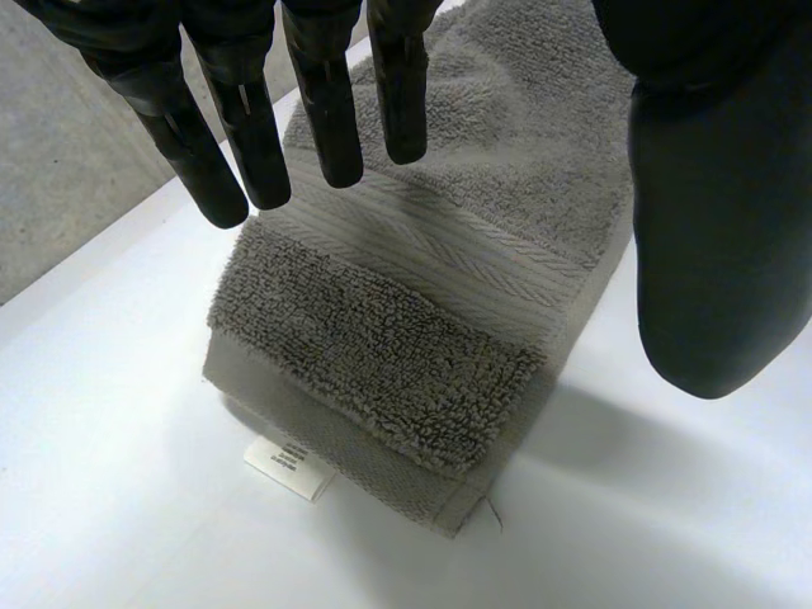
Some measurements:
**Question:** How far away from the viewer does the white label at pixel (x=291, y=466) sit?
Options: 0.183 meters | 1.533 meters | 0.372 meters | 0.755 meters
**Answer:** 0.183 meters

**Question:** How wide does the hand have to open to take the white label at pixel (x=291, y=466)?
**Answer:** 0.014 meters

